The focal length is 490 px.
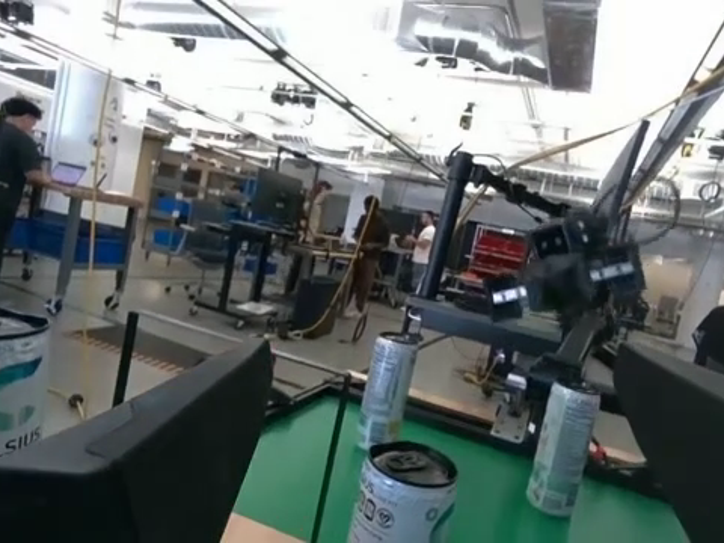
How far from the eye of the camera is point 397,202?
17.367 feet

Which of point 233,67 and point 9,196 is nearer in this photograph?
point 9,196

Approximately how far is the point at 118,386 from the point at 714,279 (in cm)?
536.6

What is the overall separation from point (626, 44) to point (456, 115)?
6.547ft

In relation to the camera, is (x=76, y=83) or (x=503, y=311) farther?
(x=76, y=83)

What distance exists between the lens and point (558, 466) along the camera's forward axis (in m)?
0.55

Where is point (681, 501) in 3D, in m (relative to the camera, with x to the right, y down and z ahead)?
(0.057, 0.041, 0.082)

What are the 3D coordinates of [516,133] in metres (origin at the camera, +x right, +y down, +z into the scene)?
(1.575, -1.404, 4.871)

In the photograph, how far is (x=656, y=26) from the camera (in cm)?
291.1

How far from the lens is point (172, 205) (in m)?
5.40

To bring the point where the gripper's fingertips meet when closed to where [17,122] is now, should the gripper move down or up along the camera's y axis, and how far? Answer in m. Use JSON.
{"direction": "up", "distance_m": 1.000}

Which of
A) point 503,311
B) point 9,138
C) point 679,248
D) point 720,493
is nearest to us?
point 720,493

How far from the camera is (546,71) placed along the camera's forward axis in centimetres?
337.7

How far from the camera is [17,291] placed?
382.4cm

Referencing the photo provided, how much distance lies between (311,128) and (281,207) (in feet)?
3.37

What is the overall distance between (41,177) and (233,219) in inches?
65.57

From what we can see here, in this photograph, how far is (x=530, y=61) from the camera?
3349 mm

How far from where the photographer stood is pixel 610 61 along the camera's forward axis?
3.46 m

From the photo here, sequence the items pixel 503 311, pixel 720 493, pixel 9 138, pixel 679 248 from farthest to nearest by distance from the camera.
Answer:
pixel 679 248
pixel 9 138
pixel 503 311
pixel 720 493

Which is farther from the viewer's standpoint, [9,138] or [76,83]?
[76,83]

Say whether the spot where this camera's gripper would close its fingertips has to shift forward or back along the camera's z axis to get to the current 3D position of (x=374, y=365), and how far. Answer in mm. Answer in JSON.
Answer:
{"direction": "forward", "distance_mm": 531}

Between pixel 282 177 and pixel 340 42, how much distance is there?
4.620ft

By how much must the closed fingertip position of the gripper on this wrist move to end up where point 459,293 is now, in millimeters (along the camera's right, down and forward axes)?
(246, 39, 1201)

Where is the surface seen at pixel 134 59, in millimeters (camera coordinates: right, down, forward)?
(-2286, -2144, 5127)

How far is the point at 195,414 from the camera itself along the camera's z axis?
7.5 cm

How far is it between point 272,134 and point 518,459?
17.008 feet

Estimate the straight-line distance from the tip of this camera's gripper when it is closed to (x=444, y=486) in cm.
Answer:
18.6
